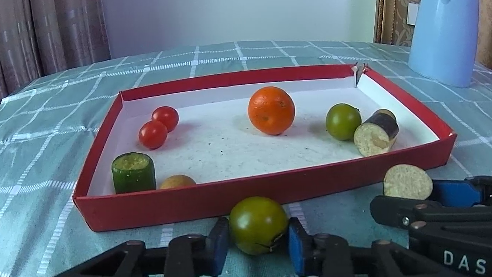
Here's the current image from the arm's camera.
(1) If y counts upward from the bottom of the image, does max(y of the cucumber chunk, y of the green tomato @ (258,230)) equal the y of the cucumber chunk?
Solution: Yes
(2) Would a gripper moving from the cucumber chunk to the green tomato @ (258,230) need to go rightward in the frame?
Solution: Yes
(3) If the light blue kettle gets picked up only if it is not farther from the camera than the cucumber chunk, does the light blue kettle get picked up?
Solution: No
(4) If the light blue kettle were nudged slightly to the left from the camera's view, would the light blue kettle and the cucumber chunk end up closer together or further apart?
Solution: Closer together
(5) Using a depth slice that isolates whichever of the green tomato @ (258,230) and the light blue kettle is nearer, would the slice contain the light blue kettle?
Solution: No
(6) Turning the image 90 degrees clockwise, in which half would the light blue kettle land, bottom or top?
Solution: Bottom
